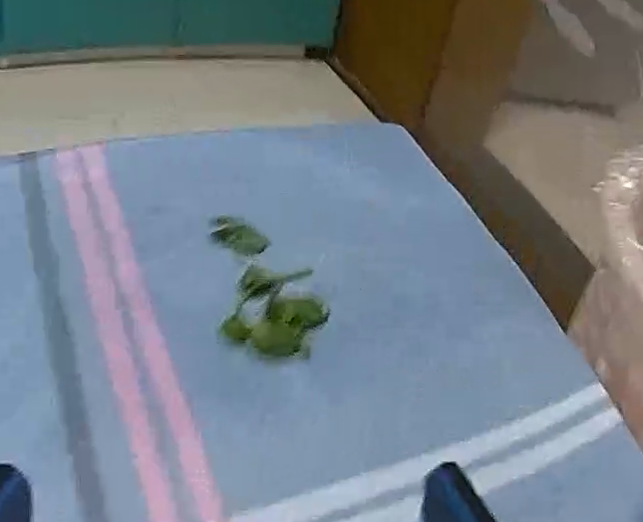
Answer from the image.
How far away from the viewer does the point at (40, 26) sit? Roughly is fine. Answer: about 123 cm
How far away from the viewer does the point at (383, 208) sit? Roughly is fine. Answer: about 31 cm
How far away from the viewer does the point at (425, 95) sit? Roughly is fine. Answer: about 124 cm
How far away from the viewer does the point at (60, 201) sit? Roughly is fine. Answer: about 27 cm
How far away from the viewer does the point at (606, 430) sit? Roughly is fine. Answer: about 22 cm
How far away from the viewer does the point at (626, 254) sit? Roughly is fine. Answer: about 24 cm
